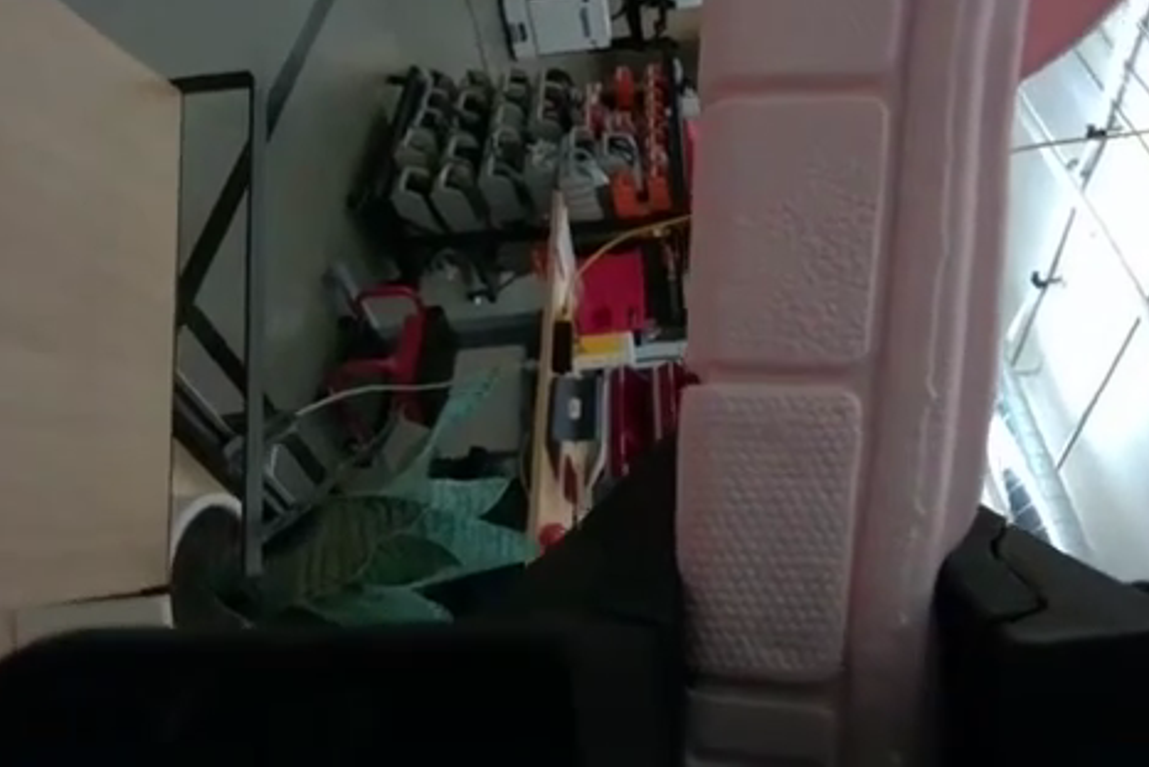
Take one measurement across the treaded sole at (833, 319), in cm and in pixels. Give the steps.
Real size ≈ 2.7 cm
Opposite edges: (694, 312), (992, 328)
Apparent size = sqrt((992 - 694)^2 + (328 - 312)^2) = 298 px
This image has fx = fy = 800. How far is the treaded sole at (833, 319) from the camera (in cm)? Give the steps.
Distance = focal length * real size / apparent size = 800 * 2.7 / 298 = 7.2 cm
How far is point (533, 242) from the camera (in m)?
3.202
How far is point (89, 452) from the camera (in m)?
0.260
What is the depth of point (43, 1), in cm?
26.0
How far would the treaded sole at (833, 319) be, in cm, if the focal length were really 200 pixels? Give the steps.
Distance = focal length * real size / apparent size = 200 * 2.7 / 298 = 1.8 cm
